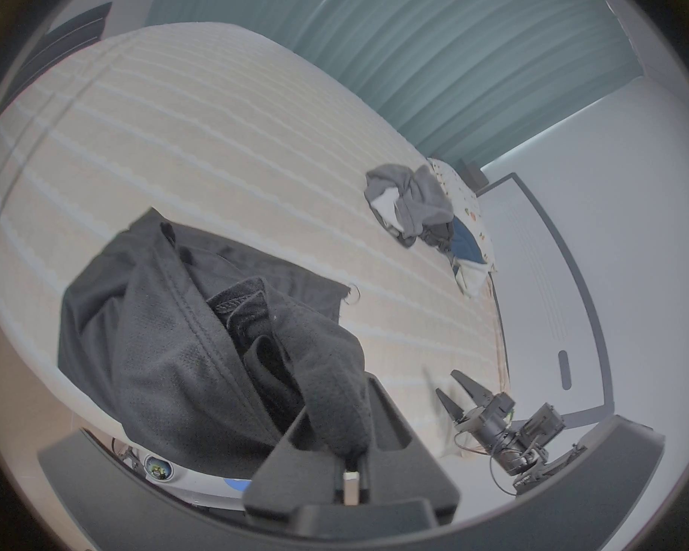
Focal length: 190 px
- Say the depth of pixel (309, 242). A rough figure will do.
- Around 11 inches.
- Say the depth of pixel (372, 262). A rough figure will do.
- Around 14 inches.
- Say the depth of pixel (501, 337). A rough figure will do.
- Around 27 inches.
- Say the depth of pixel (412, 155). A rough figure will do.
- Around 36 inches.
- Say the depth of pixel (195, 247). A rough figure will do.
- Around 7 inches.
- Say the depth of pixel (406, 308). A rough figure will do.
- Around 15 inches.
